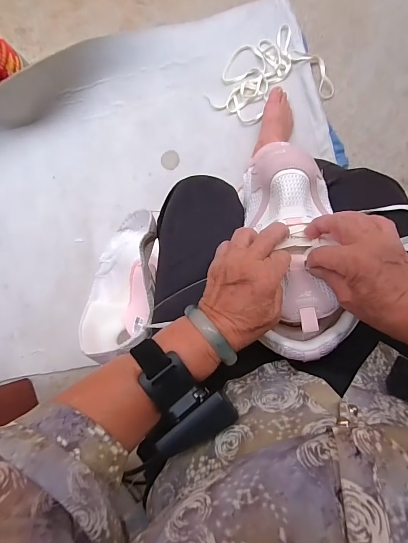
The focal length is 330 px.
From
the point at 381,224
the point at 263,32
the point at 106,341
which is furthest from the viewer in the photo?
the point at 263,32

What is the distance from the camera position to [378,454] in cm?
19.1

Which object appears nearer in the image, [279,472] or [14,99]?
[279,472]

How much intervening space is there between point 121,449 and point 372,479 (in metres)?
0.170

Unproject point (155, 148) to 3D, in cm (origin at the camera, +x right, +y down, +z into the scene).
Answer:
(-12.0, -30.5, 83.5)

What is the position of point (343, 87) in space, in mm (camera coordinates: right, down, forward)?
(324, -428, 765)

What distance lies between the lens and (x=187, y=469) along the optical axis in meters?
0.295

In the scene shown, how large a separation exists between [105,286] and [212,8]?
77.9cm

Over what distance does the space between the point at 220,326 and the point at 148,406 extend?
0.085 metres

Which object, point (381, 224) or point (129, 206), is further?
point (129, 206)

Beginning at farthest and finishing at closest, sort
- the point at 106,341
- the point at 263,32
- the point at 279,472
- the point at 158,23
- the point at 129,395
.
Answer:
the point at 158,23
the point at 263,32
the point at 106,341
the point at 129,395
the point at 279,472

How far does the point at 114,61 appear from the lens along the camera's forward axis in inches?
33.30

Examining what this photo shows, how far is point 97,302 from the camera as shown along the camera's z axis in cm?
52.1

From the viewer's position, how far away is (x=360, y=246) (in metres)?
0.286

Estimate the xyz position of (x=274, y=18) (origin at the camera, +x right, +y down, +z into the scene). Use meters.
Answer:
(0.171, -0.609, 0.800)

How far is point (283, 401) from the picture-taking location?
11.53 inches

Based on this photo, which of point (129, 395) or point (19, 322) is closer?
point (129, 395)

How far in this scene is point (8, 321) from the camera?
2.801 feet

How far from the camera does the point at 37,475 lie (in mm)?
210

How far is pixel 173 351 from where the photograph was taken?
10.74 inches

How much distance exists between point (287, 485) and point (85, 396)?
15.4 centimetres

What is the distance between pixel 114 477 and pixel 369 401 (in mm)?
212

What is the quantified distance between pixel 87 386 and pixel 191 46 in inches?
33.71
